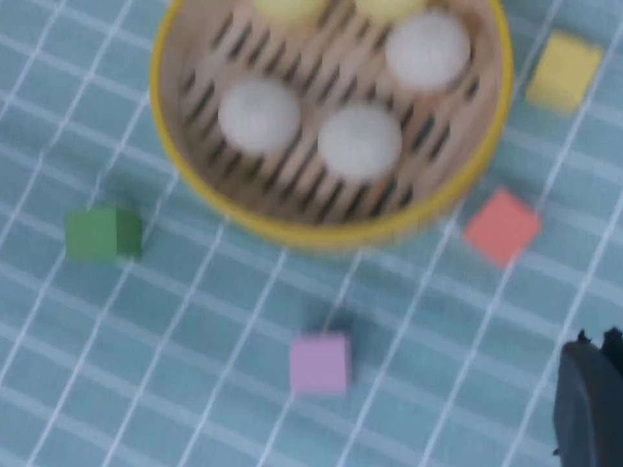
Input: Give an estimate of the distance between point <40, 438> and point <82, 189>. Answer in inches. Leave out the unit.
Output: 7.5
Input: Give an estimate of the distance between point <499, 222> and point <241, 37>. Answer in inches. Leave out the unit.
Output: 8.9
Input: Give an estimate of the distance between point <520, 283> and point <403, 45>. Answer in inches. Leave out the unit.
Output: 6.8
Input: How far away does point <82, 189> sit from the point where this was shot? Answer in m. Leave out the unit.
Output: 0.480
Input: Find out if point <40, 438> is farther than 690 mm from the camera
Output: No
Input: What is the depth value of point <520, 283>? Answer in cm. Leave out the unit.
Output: 37.4
